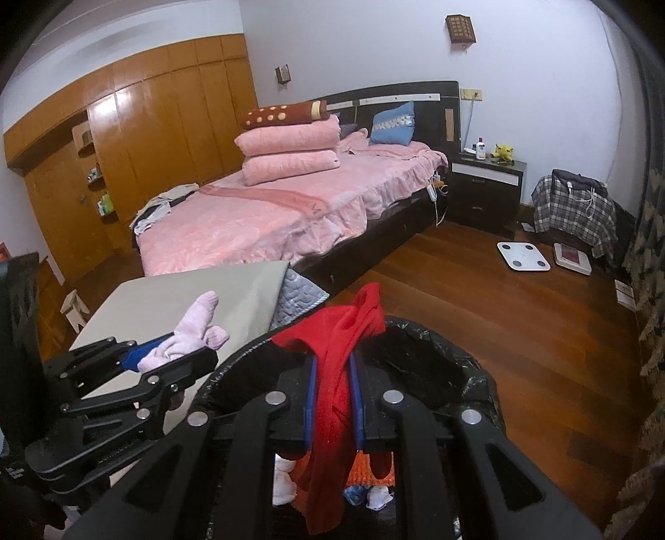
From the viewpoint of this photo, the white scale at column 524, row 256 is 1163 mm away.
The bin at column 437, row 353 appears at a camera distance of 270 mm.
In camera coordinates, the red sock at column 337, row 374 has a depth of 102 mm.
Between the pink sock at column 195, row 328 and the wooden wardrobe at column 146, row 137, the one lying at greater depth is the wooden wardrobe.
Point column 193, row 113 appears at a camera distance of 2393 mm.
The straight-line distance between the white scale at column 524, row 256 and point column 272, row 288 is 1404 mm.
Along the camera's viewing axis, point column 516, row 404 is 604 mm out.
